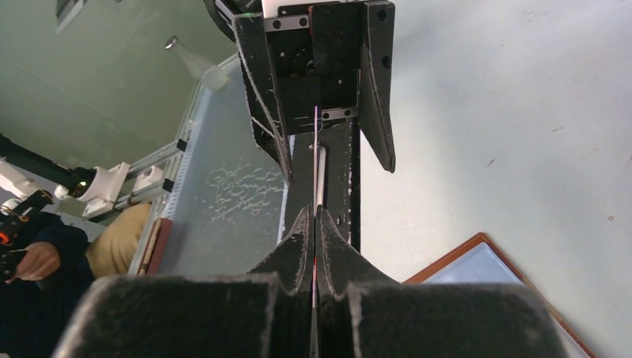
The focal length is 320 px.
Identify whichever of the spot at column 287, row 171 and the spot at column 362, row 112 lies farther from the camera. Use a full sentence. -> In terms of distance to the camera, between the spot at column 287, row 171 and the spot at column 362, row 112 the larger belongs to the spot at column 362, row 112.
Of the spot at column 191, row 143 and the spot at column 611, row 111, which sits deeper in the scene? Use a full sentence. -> Between the spot at column 191, row 143 and the spot at column 611, row 111, the greater distance from the camera belongs to the spot at column 191, row 143.
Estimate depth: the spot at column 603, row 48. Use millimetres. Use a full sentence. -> In camera coordinates, the spot at column 603, row 48 has a depth of 347 millimetres.
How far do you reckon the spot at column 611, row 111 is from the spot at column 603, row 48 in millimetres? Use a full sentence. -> The segment joining the spot at column 611, row 111 and the spot at column 603, row 48 has a length of 85 millimetres.
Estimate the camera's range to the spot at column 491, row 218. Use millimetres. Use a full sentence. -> The spot at column 491, row 218 lies at roughly 335 millimetres from the camera.
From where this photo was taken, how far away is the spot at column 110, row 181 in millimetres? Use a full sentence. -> The camera is separated from the spot at column 110, row 181 by 942 millimetres.
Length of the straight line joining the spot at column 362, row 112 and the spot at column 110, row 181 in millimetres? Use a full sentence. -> The actual distance between the spot at column 362, row 112 and the spot at column 110, row 181 is close to 942 millimetres.
